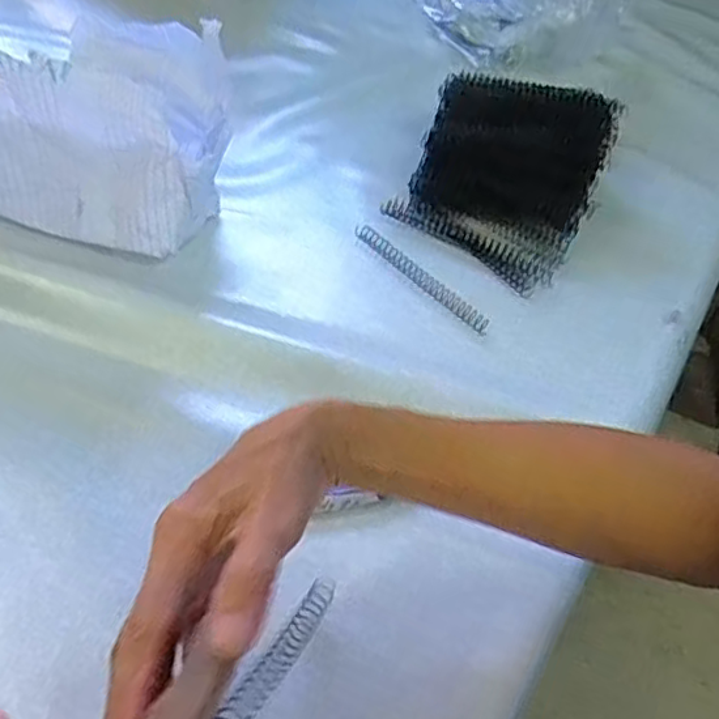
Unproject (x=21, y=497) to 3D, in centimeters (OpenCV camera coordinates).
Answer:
(-19.9, 8.1, 43.8)

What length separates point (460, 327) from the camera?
0.58 metres

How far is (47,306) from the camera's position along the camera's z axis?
1.767ft

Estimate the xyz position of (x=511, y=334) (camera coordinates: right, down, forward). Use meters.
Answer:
(0.117, -0.020, 0.570)

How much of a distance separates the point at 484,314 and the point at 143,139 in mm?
280

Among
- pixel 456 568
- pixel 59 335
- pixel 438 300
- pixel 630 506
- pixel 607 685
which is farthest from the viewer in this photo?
pixel 607 685

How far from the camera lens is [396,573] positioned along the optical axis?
42.4cm

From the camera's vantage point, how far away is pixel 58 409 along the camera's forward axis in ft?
1.58

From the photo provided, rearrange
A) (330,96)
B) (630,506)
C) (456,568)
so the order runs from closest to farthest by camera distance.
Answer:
(630,506)
(456,568)
(330,96)

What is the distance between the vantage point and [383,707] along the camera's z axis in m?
0.37

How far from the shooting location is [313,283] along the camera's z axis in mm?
598

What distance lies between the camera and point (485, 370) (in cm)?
54.0

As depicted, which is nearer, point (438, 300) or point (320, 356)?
point (320, 356)

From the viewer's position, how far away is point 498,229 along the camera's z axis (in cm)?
66.2

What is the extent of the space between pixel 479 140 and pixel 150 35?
0.999 feet

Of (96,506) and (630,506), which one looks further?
(96,506)

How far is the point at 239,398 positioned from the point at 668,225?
0.45 m

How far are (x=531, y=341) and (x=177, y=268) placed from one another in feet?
0.93

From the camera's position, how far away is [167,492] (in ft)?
1.49

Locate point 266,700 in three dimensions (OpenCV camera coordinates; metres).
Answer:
(-0.046, 0.169, 0.368)

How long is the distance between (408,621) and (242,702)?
97mm

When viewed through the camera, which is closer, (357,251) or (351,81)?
(357,251)

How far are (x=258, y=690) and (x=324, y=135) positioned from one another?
22.60 inches
